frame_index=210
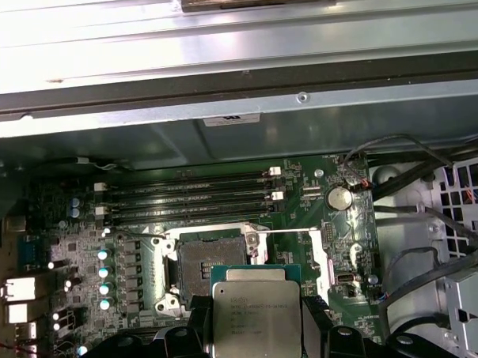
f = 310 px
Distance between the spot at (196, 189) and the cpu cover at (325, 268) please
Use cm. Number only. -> 12.5
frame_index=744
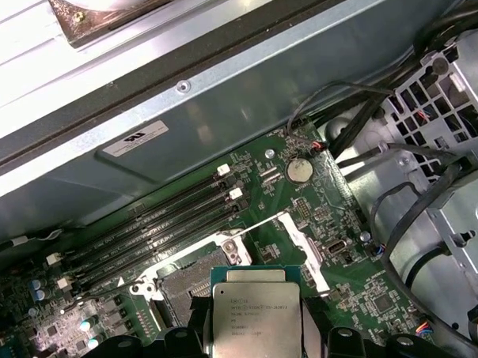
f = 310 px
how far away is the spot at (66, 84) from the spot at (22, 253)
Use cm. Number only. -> 15.4
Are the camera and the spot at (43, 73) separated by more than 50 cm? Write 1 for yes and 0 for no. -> 0
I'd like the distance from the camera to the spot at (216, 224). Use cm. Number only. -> 25.0
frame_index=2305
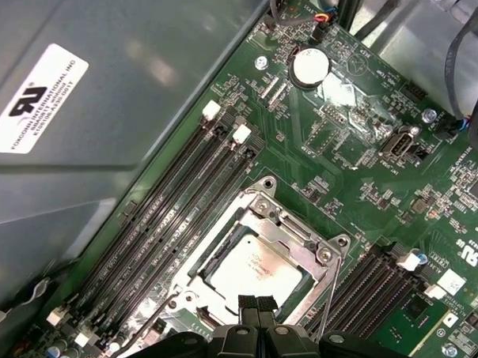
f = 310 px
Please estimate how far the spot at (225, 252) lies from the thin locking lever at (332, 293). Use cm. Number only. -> 6.4
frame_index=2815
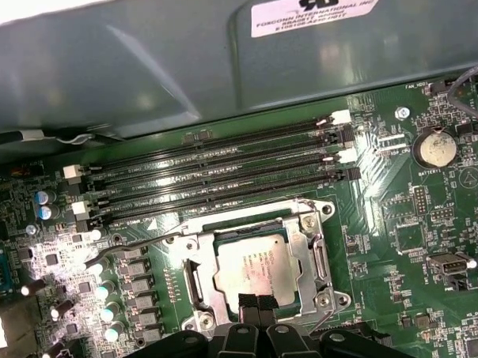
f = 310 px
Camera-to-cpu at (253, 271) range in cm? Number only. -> 17.8
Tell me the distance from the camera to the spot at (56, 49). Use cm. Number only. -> 7.0
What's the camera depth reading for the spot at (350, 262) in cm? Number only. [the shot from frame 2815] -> 18.3
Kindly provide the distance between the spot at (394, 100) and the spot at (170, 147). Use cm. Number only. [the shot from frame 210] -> 13.5
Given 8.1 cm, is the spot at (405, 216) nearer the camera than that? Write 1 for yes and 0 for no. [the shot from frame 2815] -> 0
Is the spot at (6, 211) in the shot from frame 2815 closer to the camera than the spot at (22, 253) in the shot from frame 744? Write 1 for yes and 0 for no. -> 1
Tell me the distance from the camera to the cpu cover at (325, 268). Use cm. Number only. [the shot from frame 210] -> 21.5
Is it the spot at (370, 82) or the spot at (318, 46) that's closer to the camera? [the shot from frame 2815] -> spot at (318, 46)
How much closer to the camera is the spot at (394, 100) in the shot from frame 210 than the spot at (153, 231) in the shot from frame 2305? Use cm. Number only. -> 5.7
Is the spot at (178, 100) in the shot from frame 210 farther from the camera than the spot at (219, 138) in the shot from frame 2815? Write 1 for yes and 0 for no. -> 0
